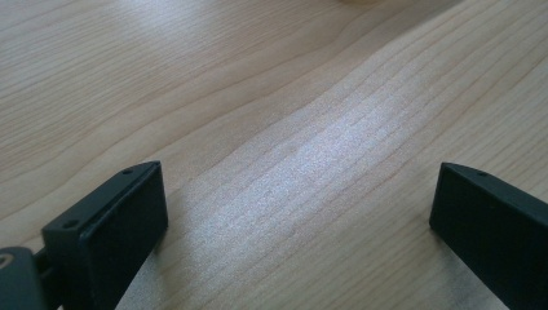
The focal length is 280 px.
> what depth is the table @ (272, 97) at
Roughly is fine.
5 inches.
> is point (252, 238) closer than 2 inches to the camera
True or false?
False.
> Checking: how far is point (122, 256) from the table @ (272, 97)? Roughly is fine.
3 inches.
> Tell me the distance from the viewpoint to point (374, 82). Roughly is fine.
5 inches.
> dist point (252, 238) to point (52, 296)? Roughly is fine.
2 inches.
> Compare the depth of point (155, 180) and point (52, 296); which is closer to the camera?
Point (52, 296).
